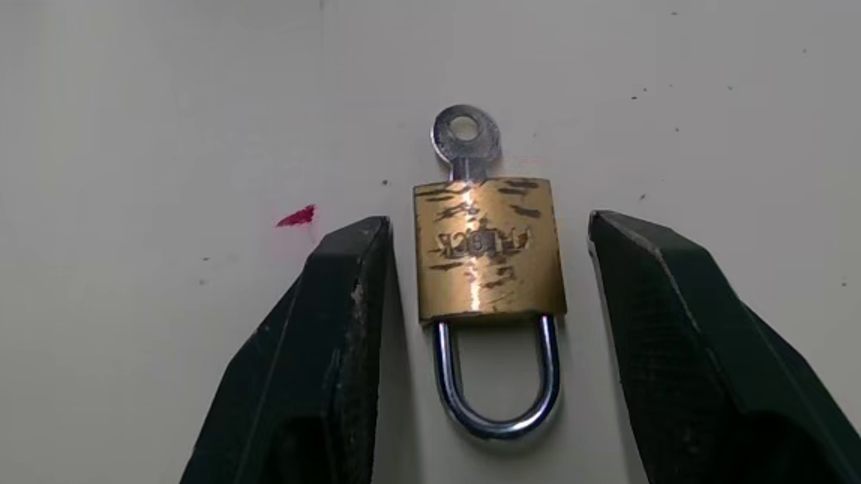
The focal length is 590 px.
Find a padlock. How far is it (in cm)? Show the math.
Pixel: (488, 243)
Opposite edges: (481, 110), (499, 437)
Apparent span = √((499 − 481)² + (437 − 110)²) = 327 px
Actual span ≈ 5.7 cm
Distance from the camera = focal length × actual span ÷ apparent span = 590 × 5.7 ÷ 327 = 10.3 cm
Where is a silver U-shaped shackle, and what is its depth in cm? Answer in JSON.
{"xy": [471, 156], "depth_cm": 10.8}
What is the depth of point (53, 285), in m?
0.099
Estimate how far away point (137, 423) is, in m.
0.091
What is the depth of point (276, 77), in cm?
11.7
